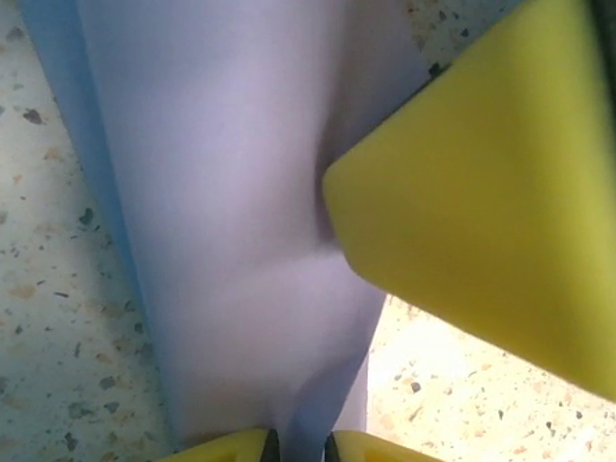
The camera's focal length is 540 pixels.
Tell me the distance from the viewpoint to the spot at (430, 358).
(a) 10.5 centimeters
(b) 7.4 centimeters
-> a
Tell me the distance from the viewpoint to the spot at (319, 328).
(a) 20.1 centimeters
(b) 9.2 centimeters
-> b
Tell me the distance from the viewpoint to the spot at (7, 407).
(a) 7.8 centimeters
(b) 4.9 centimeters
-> a
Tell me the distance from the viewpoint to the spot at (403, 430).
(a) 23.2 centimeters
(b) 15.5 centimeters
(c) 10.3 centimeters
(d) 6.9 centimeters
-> c
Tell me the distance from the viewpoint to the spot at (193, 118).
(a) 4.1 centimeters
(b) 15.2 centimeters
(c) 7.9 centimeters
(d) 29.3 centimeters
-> c
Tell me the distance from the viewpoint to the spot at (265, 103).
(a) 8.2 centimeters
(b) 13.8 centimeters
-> a
